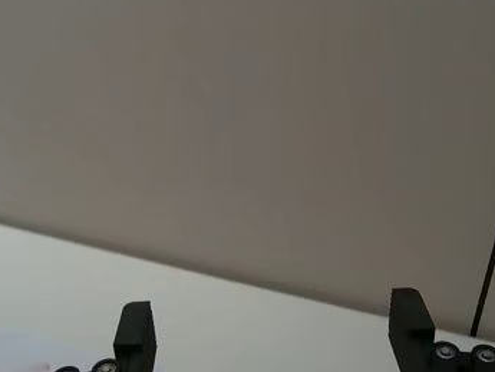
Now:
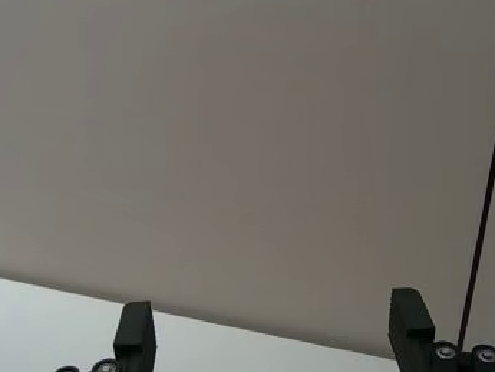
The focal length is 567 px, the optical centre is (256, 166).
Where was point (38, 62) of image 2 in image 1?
[50, 4]
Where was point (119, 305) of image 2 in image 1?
[130, 258]
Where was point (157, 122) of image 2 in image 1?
[173, 71]
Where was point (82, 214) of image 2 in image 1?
[94, 165]
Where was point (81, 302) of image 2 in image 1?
[91, 254]
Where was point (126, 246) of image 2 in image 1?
[139, 199]
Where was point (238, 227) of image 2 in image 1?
[255, 183]
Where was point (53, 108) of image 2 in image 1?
[66, 53]
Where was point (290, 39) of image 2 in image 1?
out of view
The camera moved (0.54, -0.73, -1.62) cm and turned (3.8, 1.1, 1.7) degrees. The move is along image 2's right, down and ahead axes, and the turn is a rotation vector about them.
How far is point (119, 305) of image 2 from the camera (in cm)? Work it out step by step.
Same point in image 1: (130, 258)
Lens distortion: small
Without the rotation = (130, 258) rotated by (-3.8, -1.1, -1.7) degrees = (120, 302)
Shift in y = 302 - 305 = -3 px, too small to triangulate
Depth ≈ 50.3 cm
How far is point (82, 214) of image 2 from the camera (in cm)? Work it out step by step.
Same point in image 1: (94, 165)
Lens distortion: small
Without the rotation = (94, 165) rotated by (-3.8, -1.1, -1.7) degrees = (82, 208)
Shift in y = 208 - 214 = -6 px, too small to triangulate
Depth ≈ 48.7 cm
